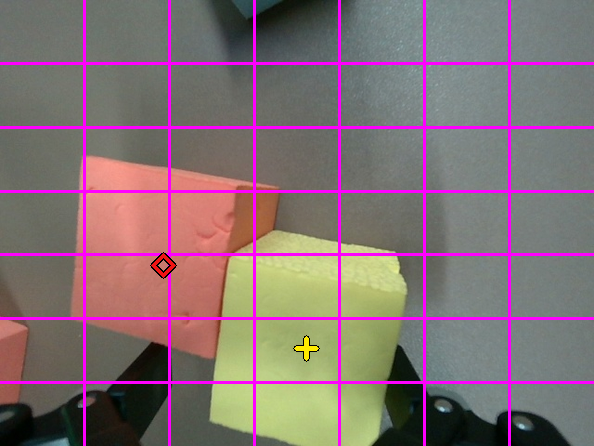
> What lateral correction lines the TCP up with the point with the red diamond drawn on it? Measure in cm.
3.7 cm left
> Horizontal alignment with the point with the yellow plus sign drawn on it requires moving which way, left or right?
right
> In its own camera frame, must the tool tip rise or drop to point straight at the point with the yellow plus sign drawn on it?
up
